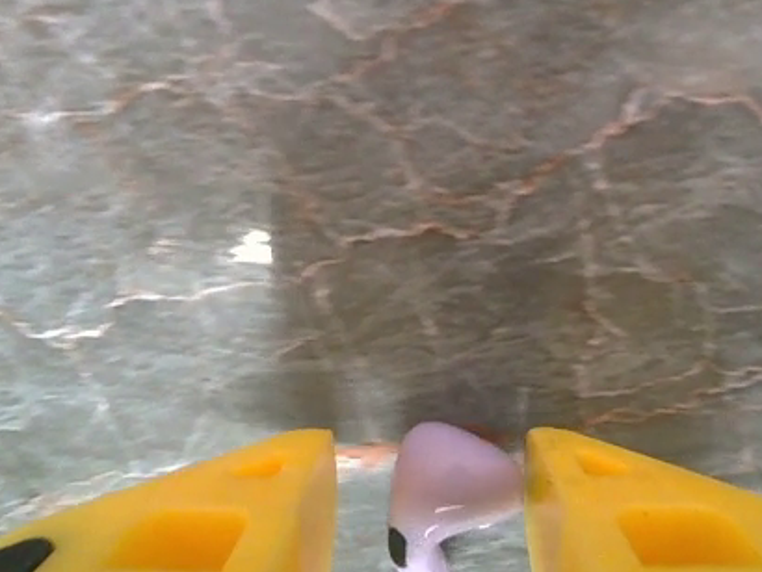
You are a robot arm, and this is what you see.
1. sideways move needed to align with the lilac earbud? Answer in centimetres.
Right: 0.3 cm.
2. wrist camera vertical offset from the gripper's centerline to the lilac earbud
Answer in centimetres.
Down: 0.2 cm.
